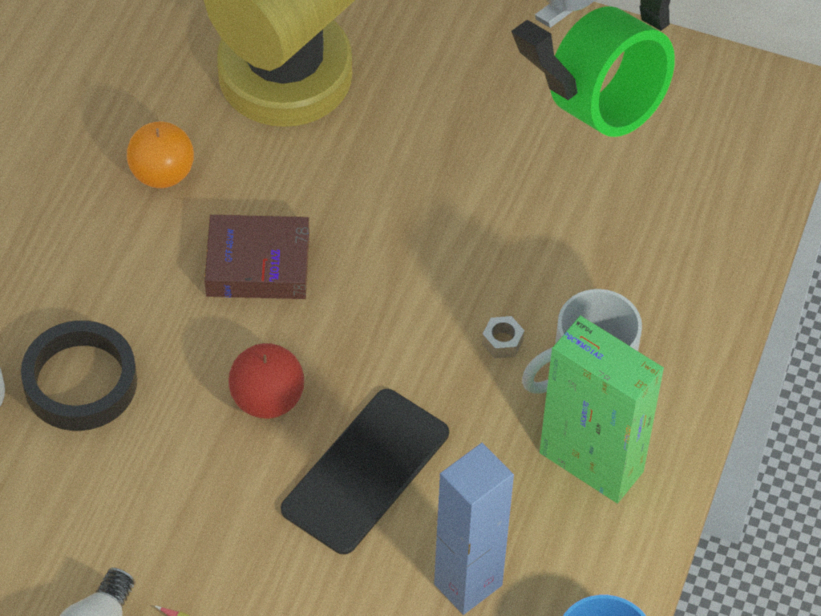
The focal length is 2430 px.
[request] Please tell me the depth of the phone at x=365, y=471 as seen from the camera.
[reply] approx. 6.8 ft
[request] What's the depth to the nut at x=503, y=327?
[reply] approx. 7.1 ft
[request] Checking: how far is the surface at x=249, y=38 from my camera right now?
[reply] approx. 7.2 ft
